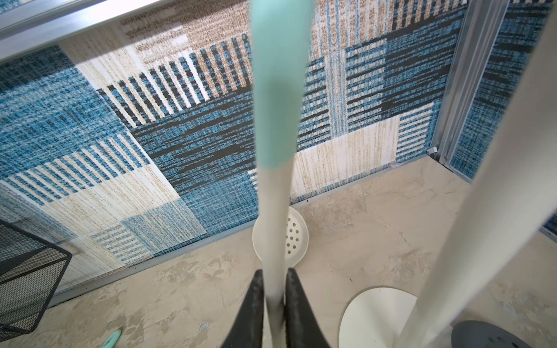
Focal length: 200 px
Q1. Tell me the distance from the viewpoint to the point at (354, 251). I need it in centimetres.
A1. 33.3cm.

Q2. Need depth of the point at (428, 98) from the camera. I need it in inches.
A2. 15.0in.

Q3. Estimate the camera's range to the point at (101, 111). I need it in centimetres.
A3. 28.0cm.

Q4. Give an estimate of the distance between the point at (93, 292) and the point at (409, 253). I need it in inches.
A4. 24.2in.

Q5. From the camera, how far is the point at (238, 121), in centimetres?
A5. 33.3cm.

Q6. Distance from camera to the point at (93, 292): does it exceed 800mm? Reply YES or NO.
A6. NO.

